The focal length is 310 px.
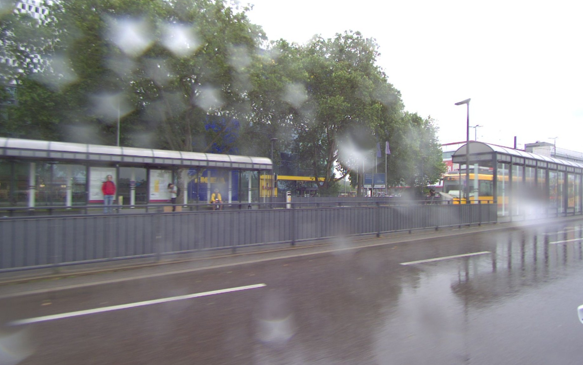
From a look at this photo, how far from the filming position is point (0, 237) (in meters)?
4.24

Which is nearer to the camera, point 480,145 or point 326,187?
point 480,145

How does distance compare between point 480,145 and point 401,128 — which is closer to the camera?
point 480,145

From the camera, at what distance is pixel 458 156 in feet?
45.2

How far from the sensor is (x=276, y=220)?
6796mm

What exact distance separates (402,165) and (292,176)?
75.0ft

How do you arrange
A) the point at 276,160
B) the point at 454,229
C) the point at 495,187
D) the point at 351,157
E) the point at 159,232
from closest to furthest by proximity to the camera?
1. the point at 159,232
2. the point at 454,229
3. the point at 495,187
4. the point at 276,160
5. the point at 351,157

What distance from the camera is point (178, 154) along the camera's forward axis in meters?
16.2

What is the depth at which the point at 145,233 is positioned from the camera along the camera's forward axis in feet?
17.4

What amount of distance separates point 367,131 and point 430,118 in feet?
96.8

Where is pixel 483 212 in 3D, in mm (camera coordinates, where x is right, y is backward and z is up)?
(7494, -12140, -1129)

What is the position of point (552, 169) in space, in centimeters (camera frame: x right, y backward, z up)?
(1375, -1639, 67)

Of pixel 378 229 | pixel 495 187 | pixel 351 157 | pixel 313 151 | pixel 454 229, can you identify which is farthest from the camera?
pixel 351 157

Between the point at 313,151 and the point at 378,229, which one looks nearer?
the point at 378,229

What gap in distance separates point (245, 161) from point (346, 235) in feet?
37.4

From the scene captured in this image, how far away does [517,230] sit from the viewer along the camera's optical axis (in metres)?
10.5

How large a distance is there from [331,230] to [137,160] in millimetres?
13256

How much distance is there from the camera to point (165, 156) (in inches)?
621

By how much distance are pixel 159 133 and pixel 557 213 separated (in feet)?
90.6

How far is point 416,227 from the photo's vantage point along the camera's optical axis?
31.8 feet

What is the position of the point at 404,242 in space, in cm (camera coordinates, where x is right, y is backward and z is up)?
(293, -808, -150)

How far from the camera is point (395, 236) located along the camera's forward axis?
8.21 m

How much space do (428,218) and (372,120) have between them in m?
27.1
